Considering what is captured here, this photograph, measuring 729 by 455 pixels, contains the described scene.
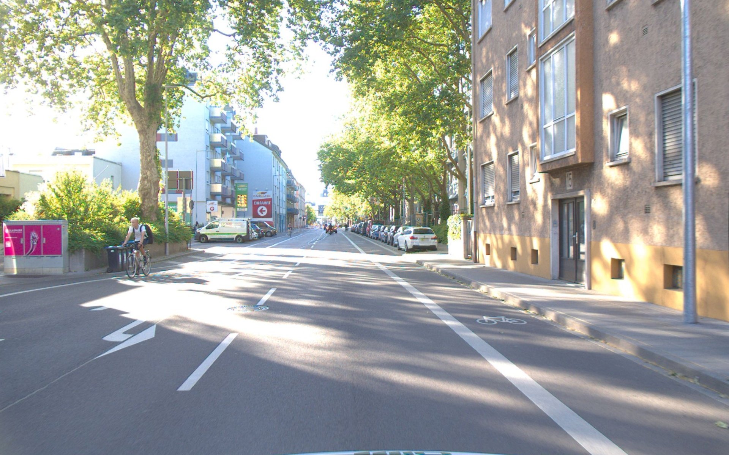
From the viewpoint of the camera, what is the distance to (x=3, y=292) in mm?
14975

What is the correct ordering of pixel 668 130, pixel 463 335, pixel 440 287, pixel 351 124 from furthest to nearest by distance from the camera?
pixel 351 124, pixel 440 287, pixel 668 130, pixel 463 335

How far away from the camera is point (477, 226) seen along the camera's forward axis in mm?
23007

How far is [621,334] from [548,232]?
8135mm

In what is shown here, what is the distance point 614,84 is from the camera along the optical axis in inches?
473

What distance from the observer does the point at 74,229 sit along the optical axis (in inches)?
889

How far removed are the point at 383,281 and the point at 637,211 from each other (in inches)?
269

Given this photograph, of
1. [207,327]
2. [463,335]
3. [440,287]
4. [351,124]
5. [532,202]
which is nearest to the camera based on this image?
[463,335]

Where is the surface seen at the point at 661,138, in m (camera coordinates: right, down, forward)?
(4.97, -1.39, 10.44)

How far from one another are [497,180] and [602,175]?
7.83 meters

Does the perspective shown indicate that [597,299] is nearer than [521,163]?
Yes

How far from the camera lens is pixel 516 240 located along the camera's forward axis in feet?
60.5

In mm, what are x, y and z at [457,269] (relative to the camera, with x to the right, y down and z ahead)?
(2674, 1332, 18811)

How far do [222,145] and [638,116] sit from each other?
67400mm

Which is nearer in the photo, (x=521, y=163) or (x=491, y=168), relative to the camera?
(x=521, y=163)

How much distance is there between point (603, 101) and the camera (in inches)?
493

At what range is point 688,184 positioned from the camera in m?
8.52

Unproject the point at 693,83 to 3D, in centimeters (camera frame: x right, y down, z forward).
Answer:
(507, -210, 962)

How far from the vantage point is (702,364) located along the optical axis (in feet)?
19.9

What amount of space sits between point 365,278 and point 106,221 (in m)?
13.8

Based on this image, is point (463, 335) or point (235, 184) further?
point (235, 184)

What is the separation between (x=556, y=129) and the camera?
1450cm

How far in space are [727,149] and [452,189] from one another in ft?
193
